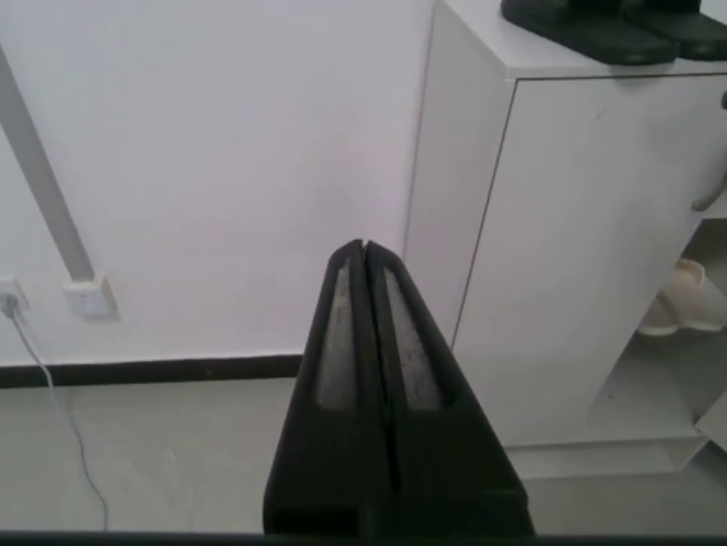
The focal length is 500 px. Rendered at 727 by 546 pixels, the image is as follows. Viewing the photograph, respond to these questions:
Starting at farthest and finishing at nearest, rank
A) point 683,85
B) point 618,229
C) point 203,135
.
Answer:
1. point 203,135
2. point 618,229
3. point 683,85

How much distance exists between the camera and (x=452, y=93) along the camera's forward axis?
59.6cm

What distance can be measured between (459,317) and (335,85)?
376 mm

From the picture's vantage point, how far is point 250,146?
753mm

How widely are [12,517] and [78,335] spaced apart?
0.354m

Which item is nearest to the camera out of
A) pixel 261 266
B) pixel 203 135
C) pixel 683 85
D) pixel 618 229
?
pixel 683 85

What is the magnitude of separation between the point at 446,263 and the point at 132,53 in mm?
511

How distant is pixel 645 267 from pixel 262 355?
73.0 cm

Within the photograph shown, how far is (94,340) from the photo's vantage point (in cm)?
96.4

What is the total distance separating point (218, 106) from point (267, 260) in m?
0.289

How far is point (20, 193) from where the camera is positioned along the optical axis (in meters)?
0.743

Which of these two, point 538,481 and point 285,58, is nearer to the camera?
point 285,58

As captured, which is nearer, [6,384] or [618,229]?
[618,229]

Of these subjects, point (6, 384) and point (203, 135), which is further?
point (6, 384)

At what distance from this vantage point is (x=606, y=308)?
667mm

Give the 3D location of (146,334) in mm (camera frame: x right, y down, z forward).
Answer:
(-446, 126, 970)

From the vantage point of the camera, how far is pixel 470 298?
60.7cm

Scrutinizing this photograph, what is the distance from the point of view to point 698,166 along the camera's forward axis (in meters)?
0.532

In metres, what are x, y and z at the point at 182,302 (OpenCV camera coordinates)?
(-0.354, 0.057, 0.930)

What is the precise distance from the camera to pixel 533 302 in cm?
63.6

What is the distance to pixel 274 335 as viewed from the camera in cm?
101.9

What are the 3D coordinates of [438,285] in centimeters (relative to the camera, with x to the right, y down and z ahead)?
(10.3, 1.8, 70.2)

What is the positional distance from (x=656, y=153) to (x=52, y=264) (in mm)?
914
